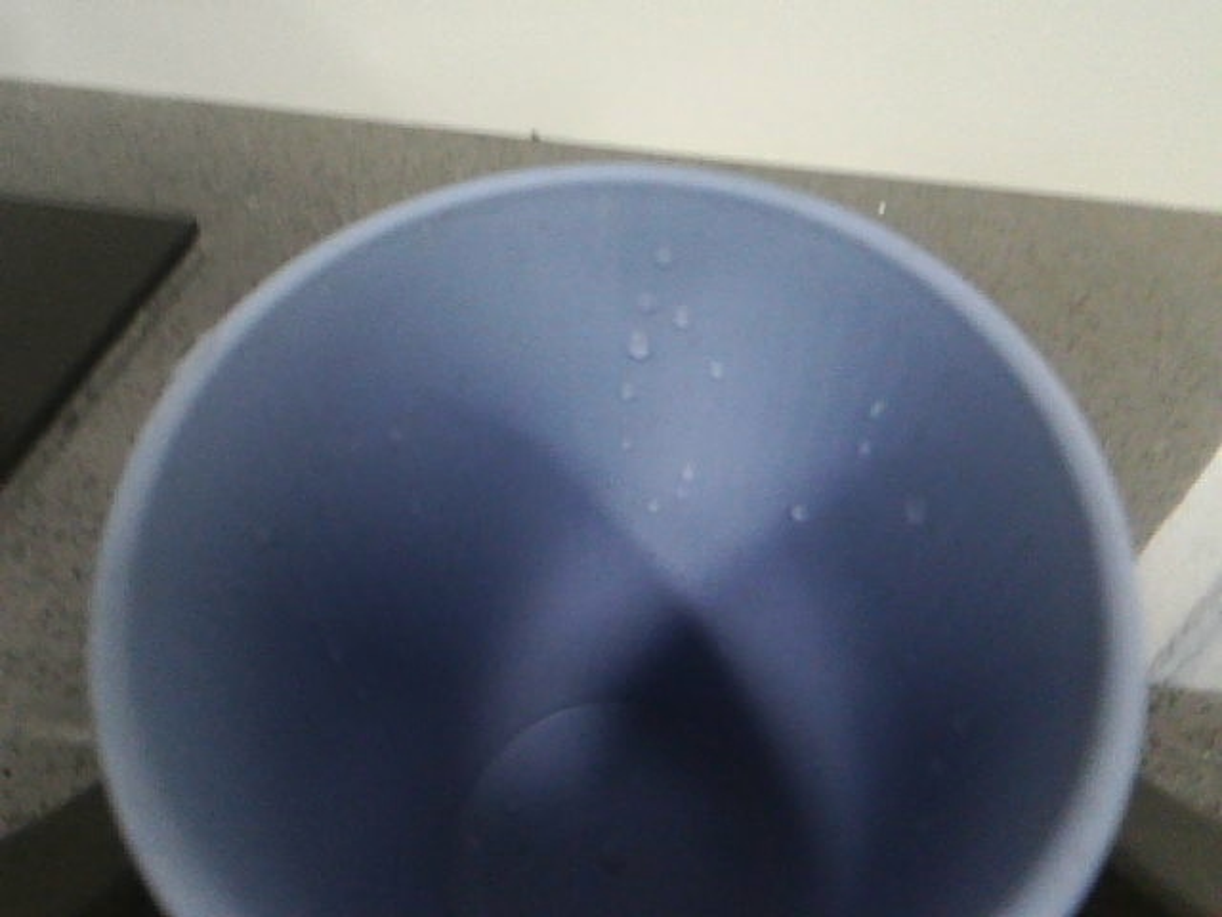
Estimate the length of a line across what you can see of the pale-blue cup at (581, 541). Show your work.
Actual span ~ 9.2 cm
Edges: (104, 541), (1129, 541)
Span in pixels = 1129 - 104 = 1025 px
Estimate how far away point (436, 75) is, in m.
0.400
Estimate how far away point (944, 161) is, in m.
0.420
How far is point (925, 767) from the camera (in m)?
0.107
